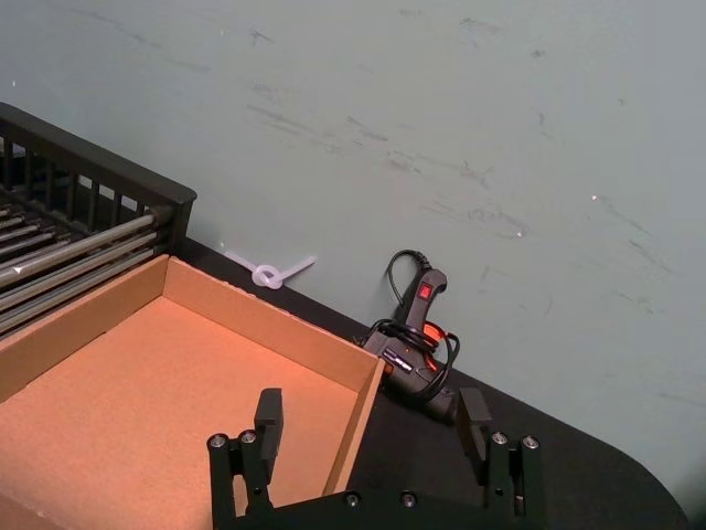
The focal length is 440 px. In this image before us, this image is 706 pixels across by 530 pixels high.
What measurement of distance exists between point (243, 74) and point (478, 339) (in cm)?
33.1

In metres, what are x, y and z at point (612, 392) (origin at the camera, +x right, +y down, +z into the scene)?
(0.234, 0.110, 0.393)

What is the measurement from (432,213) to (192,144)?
25.3 cm

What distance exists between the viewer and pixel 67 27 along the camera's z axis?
0.44 metres

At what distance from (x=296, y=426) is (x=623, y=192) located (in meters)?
0.30

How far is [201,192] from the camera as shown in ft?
1.50

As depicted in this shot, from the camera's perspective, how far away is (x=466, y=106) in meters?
0.35

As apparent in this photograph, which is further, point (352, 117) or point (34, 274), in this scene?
point (352, 117)

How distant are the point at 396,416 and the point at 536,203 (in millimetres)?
208

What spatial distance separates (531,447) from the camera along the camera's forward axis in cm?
15.0

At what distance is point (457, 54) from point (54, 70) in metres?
0.42

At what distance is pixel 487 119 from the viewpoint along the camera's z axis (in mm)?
346

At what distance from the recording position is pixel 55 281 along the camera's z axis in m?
0.26

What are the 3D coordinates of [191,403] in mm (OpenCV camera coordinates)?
(-111, 89, 292)

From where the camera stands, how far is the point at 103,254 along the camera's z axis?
0.956ft

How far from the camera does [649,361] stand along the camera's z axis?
1.222 feet

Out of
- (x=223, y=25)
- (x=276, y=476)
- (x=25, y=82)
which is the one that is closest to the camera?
(x=276, y=476)

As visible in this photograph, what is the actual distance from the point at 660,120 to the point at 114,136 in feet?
1.67

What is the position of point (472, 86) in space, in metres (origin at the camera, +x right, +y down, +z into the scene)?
(0.092, -0.146, 0.341)

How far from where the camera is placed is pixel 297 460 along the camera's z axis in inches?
11.14

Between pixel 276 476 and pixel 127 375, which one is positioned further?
pixel 127 375

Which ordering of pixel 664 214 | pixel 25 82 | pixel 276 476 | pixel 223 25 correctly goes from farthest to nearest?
1. pixel 25 82
2. pixel 223 25
3. pixel 664 214
4. pixel 276 476
